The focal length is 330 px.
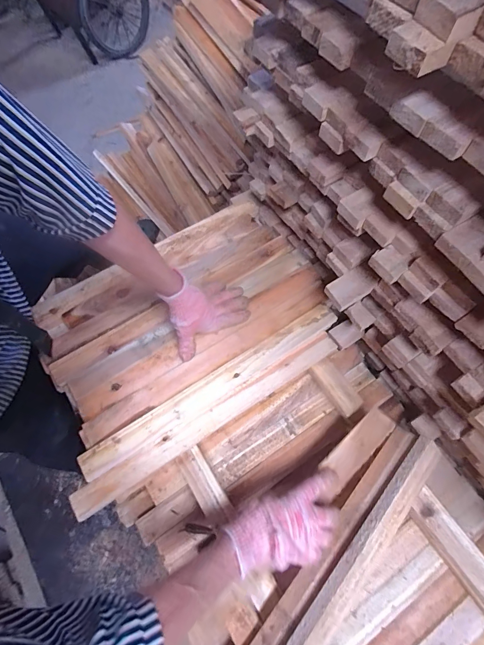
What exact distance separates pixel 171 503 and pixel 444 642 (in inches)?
18.19

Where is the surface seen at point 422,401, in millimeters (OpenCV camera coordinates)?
(310, 136, 566)

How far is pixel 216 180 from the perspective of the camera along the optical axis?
3.310 feet

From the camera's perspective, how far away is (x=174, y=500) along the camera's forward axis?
0.557m

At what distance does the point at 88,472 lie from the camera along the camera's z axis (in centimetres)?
51.1

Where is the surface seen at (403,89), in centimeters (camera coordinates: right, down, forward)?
(15.8, -22.9, 32.8)

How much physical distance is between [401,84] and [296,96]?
0.545 feet

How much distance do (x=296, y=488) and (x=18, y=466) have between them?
1084 millimetres

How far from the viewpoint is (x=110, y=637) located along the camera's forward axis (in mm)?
284

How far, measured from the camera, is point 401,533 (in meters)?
0.547

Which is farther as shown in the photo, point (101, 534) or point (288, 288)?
point (101, 534)

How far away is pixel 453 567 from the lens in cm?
51.5

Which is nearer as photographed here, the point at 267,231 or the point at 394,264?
the point at 394,264

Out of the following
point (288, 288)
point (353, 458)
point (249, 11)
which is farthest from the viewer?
point (249, 11)

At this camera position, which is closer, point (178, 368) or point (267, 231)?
point (178, 368)

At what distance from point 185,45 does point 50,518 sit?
1.557m

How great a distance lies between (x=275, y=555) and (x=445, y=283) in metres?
0.404

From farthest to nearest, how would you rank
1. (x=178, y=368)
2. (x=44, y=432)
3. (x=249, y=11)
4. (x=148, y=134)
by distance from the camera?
1. (x=148, y=134)
2. (x=249, y=11)
3. (x=44, y=432)
4. (x=178, y=368)

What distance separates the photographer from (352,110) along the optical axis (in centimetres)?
40.3

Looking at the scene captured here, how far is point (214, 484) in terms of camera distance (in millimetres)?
535

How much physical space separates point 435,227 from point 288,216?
32.5 centimetres

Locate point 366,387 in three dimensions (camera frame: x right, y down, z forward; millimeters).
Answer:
(242, 126, 644)

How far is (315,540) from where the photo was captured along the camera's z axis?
0.442 m
